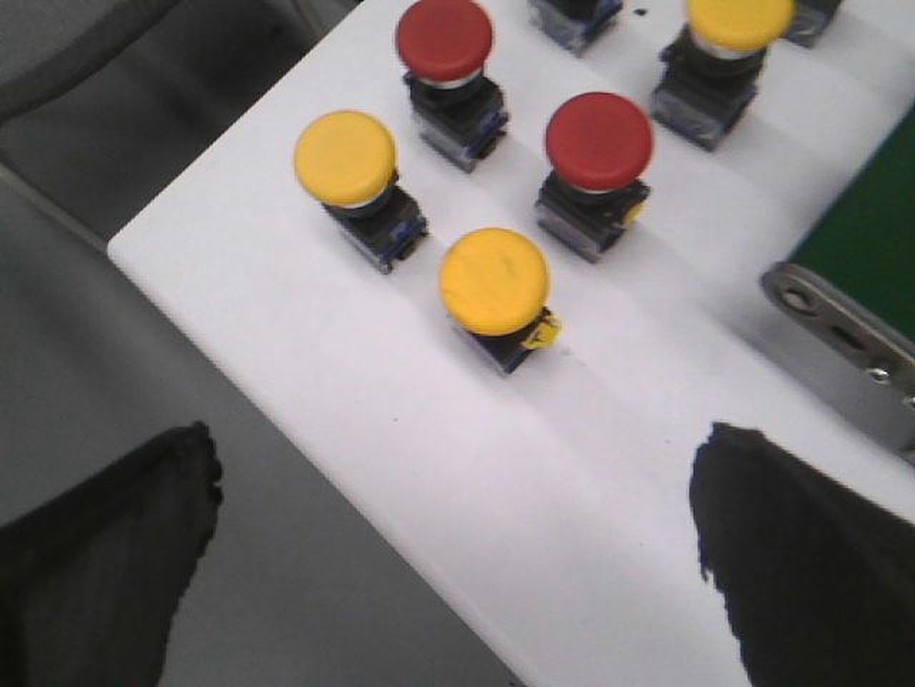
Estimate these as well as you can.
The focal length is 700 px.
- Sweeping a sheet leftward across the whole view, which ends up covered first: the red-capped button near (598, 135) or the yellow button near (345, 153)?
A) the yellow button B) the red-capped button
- B
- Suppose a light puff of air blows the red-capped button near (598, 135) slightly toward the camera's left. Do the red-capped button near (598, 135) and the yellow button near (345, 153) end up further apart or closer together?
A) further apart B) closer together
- B
